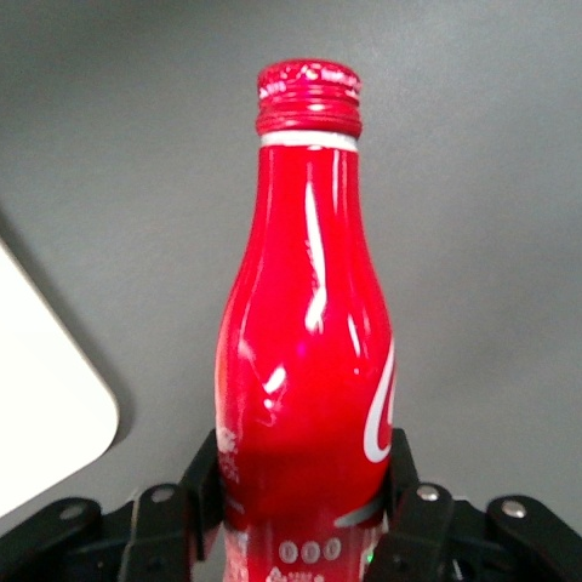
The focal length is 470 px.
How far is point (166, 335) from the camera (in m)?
0.34
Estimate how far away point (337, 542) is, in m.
0.12
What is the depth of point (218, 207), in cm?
33.5
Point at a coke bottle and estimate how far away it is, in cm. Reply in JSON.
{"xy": [304, 375], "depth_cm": 11.2}
